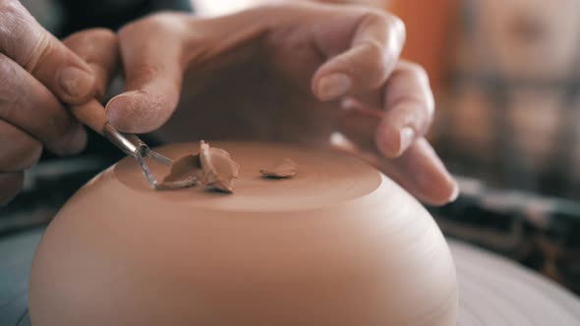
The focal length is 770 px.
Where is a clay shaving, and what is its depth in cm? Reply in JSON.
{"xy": [203, 170], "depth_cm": 28.9}
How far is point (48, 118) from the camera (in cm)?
34.3
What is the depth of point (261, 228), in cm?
27.5
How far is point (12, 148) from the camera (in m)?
0.342
